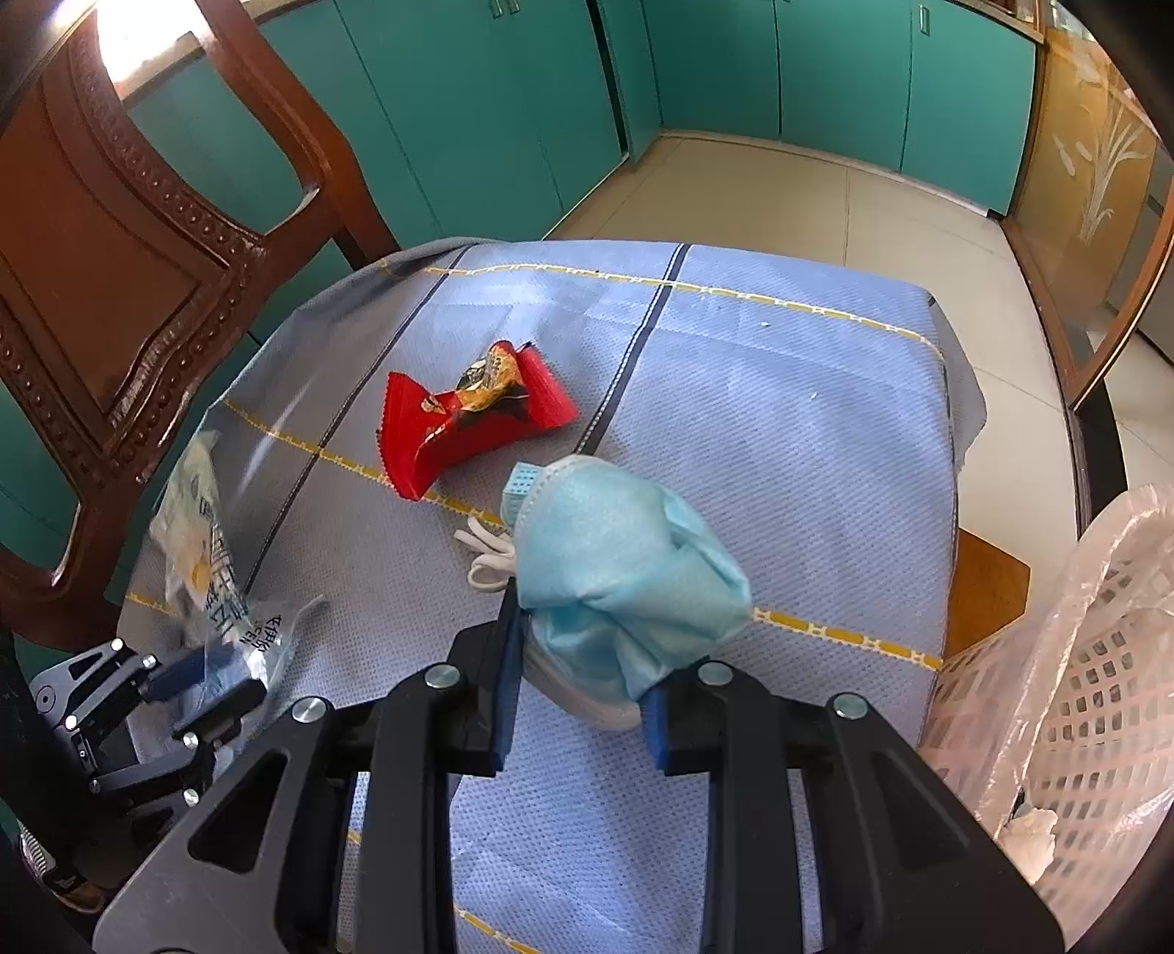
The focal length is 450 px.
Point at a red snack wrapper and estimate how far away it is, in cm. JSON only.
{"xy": [507, 398], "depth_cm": 18.6}
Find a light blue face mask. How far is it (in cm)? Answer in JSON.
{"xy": [629, 591], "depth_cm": 7.9}
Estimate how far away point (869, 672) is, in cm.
11.7
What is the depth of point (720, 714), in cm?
7.0
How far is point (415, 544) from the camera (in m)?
0.18
